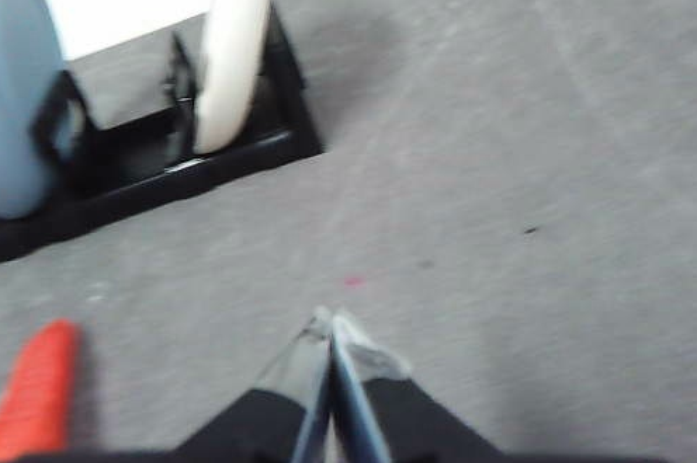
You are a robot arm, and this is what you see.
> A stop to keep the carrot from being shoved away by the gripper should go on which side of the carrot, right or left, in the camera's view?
left
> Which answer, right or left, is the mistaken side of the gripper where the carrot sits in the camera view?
right
